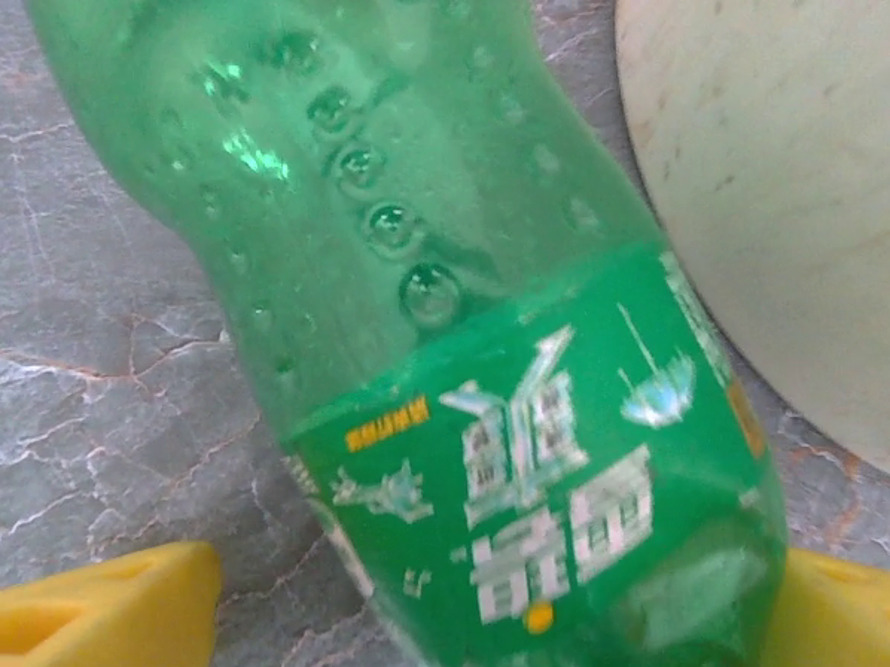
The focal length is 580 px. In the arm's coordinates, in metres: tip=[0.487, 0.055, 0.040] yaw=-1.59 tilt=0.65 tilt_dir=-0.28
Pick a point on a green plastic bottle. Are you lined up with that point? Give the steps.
Green plastic bottle: pixel (491, 387)
Spot straight below the gripper: (484, 571)
Gap right in the picture ≈ -0.007 m
Gap up in the picture ≈ 0.025 m
Picture right, in the arm's axes = (cos(yaw), sin(yaw)) = (cos(-1.59), sin(-1.59)) = (-0.019, -1.000)
Picture up, in the arm's axes = (-sin(yaw), cos(yaw)) = (1.000, -0.019)
Move = gap right · picture right + gap up · picture up = -0.007 · (-0.019, -1.000) + 0.025 · (1.000, -0.019) = (0.025, 0.007) m
Target = tip + move = (0.487, 0.055) + (0.025, 0.007) = (0.512, 0.062) m
Length of the move = √(0.025² + 0.007²) = 0.026 m
Lined up (within 0.02 m)? 0.026 ≥ 0.02, so no
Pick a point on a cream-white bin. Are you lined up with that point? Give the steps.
Cream-white bin: pixel (804, 195)
Spot straight below the gripper: (484, 571)
Gap right in the picture ≈ 0.050 m
Gap up in the picture ≈ 0.061 m
Picture right, in the arm's axes = (cos(yaw), sin(yaw)) = (cos(-1.59), sin(-1.59)) = (-0.019, -1.000)
Picture up, in the arm's axes = (-sin(yaw), cos(yaw)) = (1.000, -0.019)
Move = gap right · picture right + gap up · picture up = 0.050 · (-0.019, -1.000) + 0.061 · (1.000, -0.019) = (0.060, -0.051) m
Target = tip + move = (0.487, 0.055) + (0.060, -0.051) = (0.547, 0.004) m
Length of the move = √(0.060² + (-0.051)²) = 0.079 m
Lined up (within 0.02 m)? 0.079 ≥ 0.02, so no
